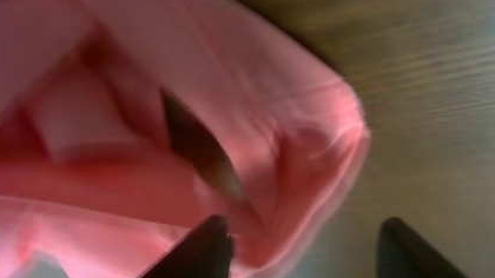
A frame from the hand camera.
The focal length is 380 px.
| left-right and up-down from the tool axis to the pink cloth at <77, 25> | 6.8 cm to the left, then 4.3 cm up |
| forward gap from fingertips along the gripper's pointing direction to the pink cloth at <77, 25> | 4.0 cm |
